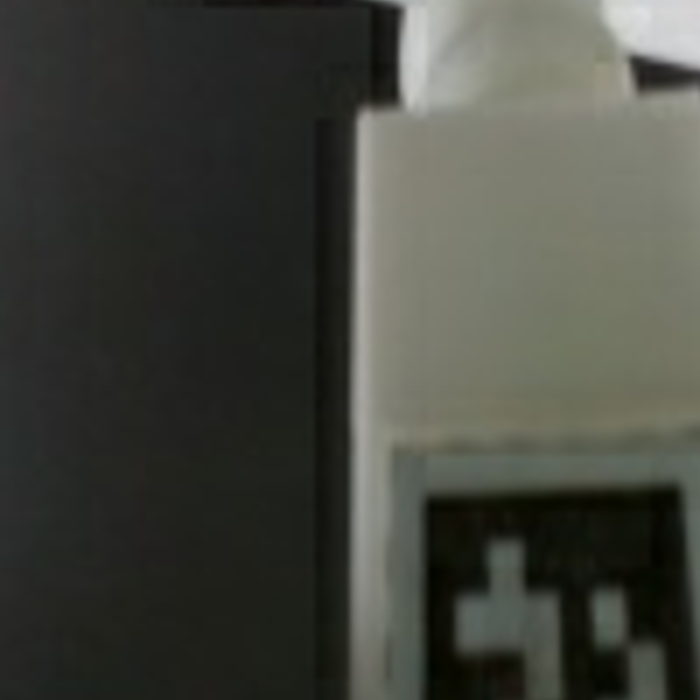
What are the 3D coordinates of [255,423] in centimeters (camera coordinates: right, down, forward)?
(-2.5, 1.1, 29.9)

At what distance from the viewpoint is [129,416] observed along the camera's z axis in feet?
1.002

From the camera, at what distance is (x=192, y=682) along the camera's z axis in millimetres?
360

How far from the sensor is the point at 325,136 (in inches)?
9.90

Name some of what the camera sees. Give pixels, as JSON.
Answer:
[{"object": "held leg", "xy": [542, 367]}]

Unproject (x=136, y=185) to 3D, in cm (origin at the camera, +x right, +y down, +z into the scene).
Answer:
(-4.9, -2.2, 26.7)

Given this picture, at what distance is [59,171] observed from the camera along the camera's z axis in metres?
0.269

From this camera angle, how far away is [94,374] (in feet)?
0.982

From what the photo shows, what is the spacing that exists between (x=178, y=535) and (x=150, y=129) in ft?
0.290

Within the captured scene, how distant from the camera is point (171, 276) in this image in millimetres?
279

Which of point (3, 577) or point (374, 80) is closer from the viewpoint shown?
point (374, 80)

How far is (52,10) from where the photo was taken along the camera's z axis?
0.813 ft

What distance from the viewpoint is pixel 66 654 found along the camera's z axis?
36.2 centimetres

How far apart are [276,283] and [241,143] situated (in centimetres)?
2.6

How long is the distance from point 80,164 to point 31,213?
1.7 cm

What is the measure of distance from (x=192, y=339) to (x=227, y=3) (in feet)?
0.211
